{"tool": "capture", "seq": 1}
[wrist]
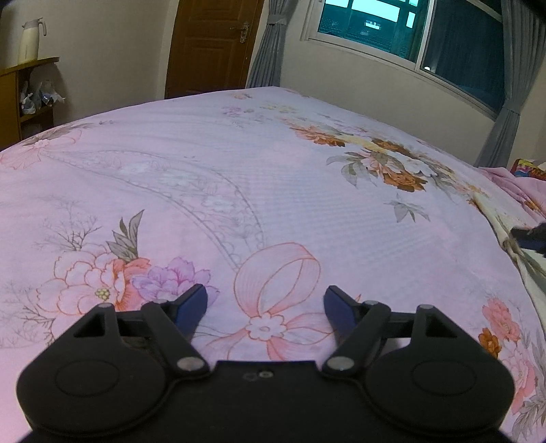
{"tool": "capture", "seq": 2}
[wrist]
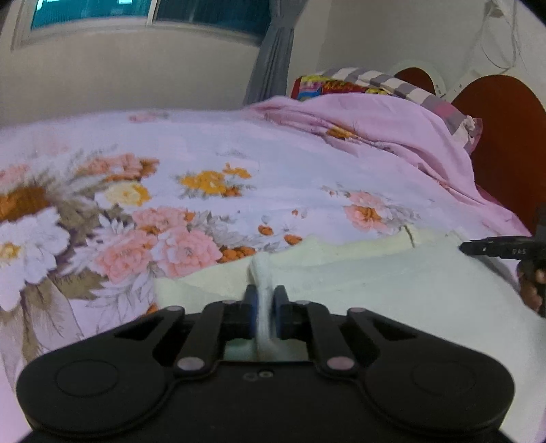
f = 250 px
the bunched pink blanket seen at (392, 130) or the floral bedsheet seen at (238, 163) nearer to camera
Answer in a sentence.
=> The floral bedsheet is in front.
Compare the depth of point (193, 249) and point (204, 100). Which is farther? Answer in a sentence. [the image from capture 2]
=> I think point (204, 100).
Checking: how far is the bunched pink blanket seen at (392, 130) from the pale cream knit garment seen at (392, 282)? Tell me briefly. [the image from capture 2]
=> Roughly 21.6 inches in a straight line.
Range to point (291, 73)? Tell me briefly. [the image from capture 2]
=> About 57.8 inches from the camera.
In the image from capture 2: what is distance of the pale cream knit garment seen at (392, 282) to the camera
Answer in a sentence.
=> The camera is 7.7 inches from the pale cream knit garment seen at (392, 282).
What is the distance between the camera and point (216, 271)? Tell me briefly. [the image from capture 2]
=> Around 6.6 inches.
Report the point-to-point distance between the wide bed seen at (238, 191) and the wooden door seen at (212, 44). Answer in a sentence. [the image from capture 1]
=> I get 77.4 inches.
